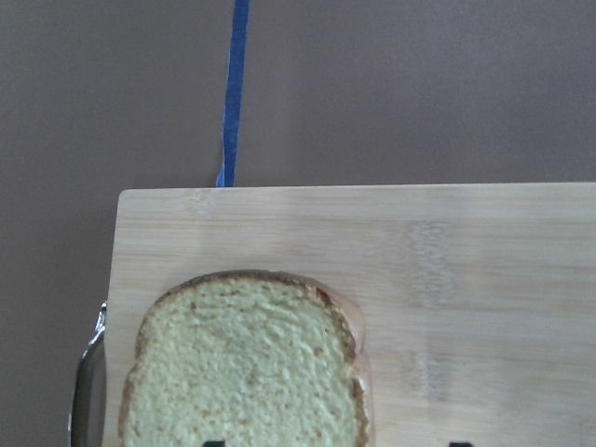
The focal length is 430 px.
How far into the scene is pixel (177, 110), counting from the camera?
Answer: Approximately 25.2 cm.
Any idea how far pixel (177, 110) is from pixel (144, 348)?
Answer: Approximately 13.5 cm.
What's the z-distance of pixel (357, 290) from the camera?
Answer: Approximately 20.0 cm.
